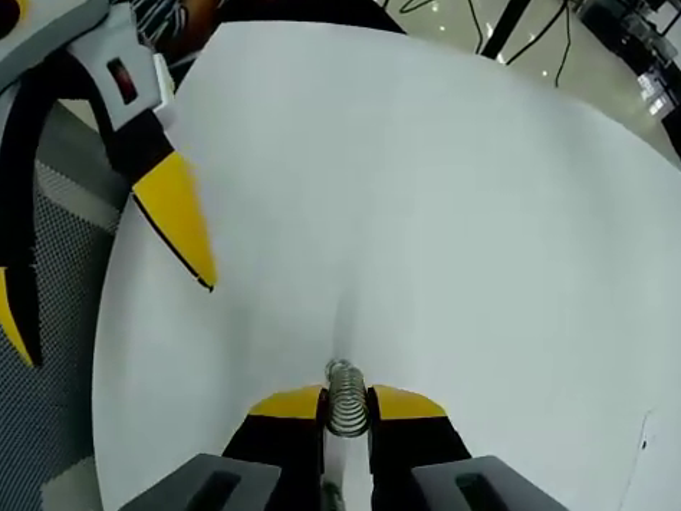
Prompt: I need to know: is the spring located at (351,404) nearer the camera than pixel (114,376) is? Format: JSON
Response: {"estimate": true}

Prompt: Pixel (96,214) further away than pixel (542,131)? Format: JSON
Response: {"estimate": false}

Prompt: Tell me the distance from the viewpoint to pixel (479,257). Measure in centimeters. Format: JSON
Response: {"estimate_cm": 21.6}

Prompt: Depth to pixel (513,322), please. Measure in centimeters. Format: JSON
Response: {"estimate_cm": 20.4}

